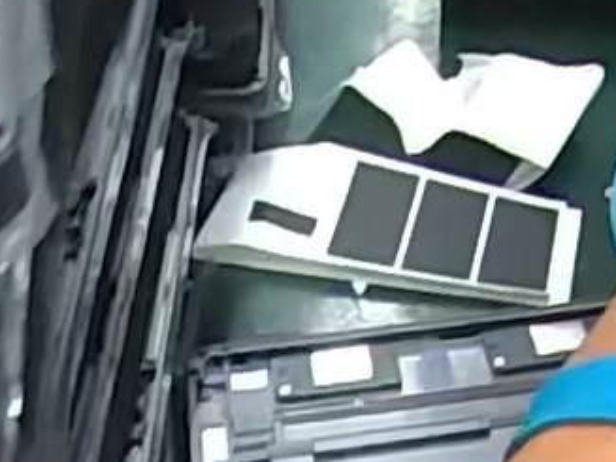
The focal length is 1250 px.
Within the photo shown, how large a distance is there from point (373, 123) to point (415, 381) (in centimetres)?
14.3

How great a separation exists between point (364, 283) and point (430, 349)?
0.224 feet

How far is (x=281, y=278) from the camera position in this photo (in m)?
0.443

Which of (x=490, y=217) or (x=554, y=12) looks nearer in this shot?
(x=490, y=217)

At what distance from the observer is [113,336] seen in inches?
11.33

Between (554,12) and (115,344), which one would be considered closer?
(115,344)

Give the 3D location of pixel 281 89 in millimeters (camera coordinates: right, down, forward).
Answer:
(-9, -50, 449)

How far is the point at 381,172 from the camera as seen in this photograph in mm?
464

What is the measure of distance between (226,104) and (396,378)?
0.131 m

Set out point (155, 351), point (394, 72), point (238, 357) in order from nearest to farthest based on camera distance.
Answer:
1. point (155, 351)
2. point (238, 357)
3. point (394, 72)

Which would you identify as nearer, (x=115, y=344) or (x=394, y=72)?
(x=115, y=344)

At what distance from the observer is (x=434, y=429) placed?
35.2cm

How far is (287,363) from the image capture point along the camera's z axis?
1.226 ft

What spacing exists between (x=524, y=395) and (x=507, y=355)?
16mm

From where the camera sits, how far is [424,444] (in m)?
0.350

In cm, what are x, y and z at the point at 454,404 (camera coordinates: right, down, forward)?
(4.2, 5.0, 35.8)

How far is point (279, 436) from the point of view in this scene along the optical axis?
1.160 feet

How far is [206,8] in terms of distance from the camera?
41.9 centimetres

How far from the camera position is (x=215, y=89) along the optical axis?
44.1 cm

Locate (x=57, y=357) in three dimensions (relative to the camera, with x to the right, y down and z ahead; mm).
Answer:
(-47, 24, 237)

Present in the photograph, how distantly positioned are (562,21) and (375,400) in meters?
0.226

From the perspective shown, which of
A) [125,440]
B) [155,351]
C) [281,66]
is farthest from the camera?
[281,66]
